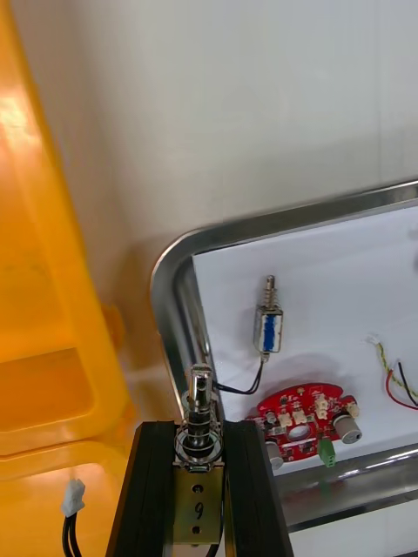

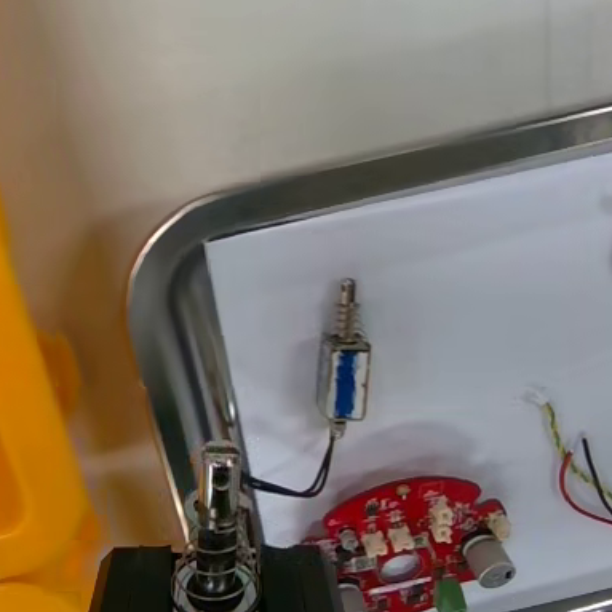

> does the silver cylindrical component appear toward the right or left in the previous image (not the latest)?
Right.
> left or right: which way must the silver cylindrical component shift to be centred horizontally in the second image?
Left.
